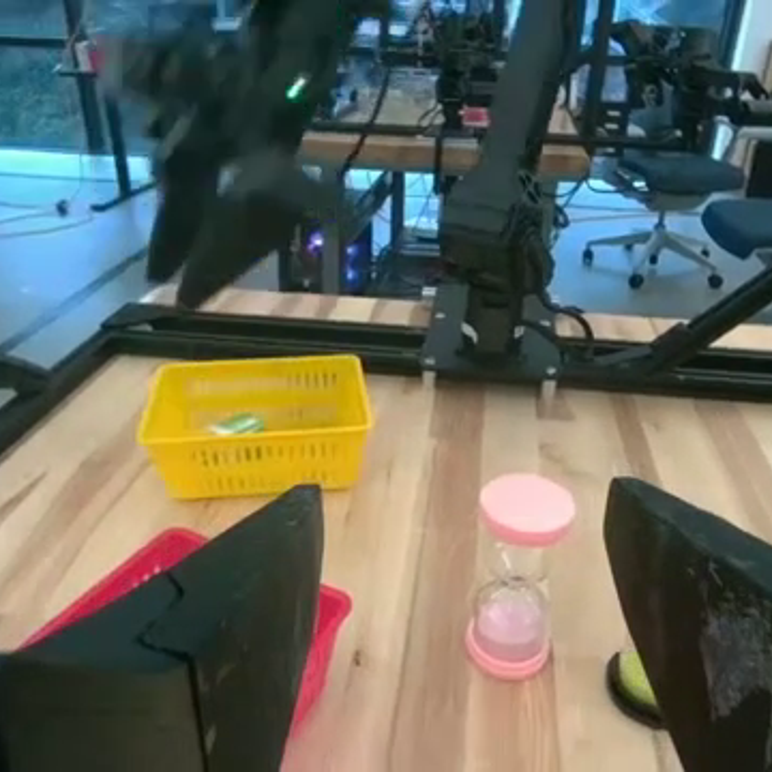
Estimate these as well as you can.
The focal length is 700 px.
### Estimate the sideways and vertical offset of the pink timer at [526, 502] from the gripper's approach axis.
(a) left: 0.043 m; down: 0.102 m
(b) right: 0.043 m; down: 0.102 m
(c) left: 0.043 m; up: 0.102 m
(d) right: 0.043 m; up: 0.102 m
b

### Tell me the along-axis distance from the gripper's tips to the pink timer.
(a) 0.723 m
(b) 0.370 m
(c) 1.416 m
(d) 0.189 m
d

